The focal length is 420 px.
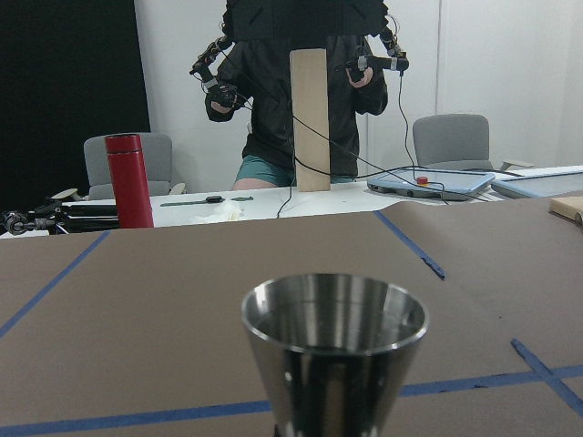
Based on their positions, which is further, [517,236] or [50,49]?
[50,49]

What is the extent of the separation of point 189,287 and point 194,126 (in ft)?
6.939

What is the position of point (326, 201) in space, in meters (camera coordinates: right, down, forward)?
(0.093, -0.052, 1.139)

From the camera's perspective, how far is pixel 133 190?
808 millimetres

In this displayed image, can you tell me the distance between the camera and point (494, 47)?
249.1 cm

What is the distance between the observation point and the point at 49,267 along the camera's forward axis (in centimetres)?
50.6

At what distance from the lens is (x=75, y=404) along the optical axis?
0.896 feet

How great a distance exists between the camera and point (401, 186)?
3.741 feet

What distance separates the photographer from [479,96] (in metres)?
2.568

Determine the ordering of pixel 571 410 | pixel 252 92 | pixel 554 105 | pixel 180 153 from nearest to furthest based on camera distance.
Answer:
pixel 571 410, pixel 252 92, pixel 180 153, pixel 554 105

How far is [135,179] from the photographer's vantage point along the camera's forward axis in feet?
2.639

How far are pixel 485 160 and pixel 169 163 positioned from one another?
166.2cm

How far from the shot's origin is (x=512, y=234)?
0.527 metres

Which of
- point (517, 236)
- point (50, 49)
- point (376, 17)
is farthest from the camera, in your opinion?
point (50, 49)

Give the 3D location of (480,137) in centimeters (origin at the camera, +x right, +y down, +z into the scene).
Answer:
(100.1, -44.6, 224.9)

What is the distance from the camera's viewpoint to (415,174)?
4.095 feet

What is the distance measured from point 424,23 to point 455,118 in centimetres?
63.5

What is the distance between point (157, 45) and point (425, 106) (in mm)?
1571

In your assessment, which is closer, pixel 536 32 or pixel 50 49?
pixel 50 49

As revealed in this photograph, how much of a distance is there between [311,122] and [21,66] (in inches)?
67.60

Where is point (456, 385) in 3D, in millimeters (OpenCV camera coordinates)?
(105, 105, 270)

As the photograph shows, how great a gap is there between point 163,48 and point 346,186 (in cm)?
152.5

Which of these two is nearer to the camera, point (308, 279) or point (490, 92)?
point (308, 279)
